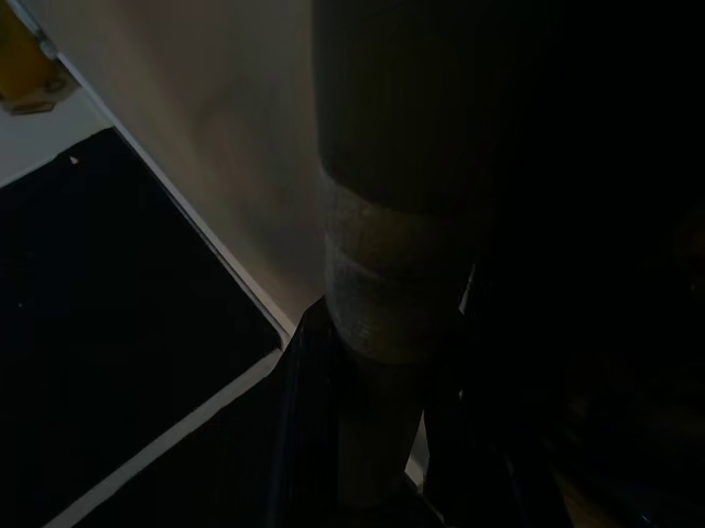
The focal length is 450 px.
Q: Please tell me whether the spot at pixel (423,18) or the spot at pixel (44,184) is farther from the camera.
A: The spot at pixel (44,184)
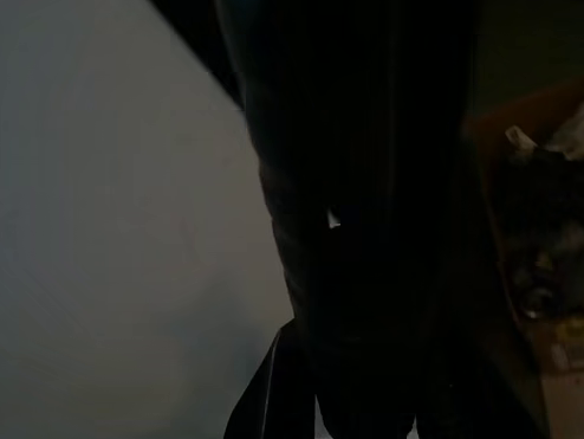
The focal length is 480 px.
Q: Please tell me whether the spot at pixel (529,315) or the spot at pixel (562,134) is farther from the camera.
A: The spot at pixel (562,134)
